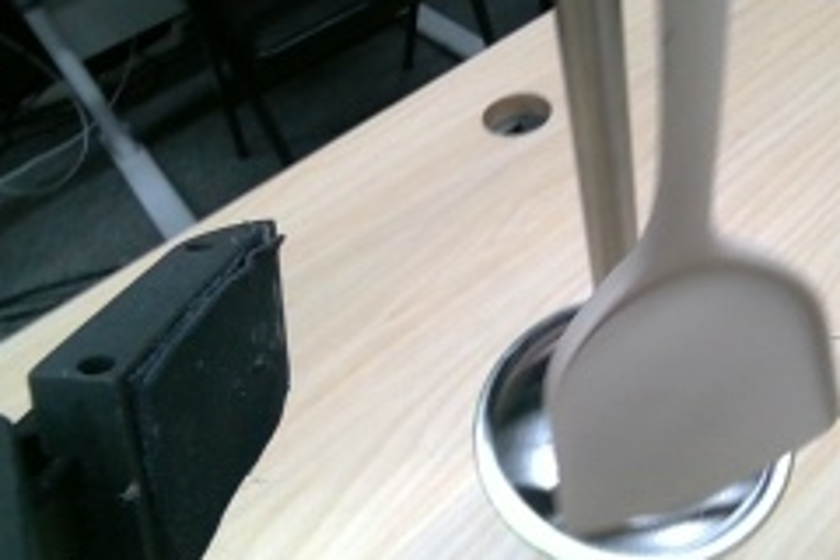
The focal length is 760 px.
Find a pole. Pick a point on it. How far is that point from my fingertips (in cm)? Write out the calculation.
Where the fingertips would meet: at (589, 279), depth ≈ 11.2 cm
Pole: at (586, 75), depth ≈ 22.1 cm
Forward = object depth − fingertip depth = 22.1 − 11.2 = 10.9 cm
Right of the fingertips ≈ 0.9 cm
Down from the fingertips ≈ -5.7 cm
Total distance = √(forward² + right² + down²) = √(10.9² + 0.9² + (-5.7)²) = 12.3 cm
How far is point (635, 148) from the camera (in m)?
0.498
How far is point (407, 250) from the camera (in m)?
0.467
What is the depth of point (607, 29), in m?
0.210
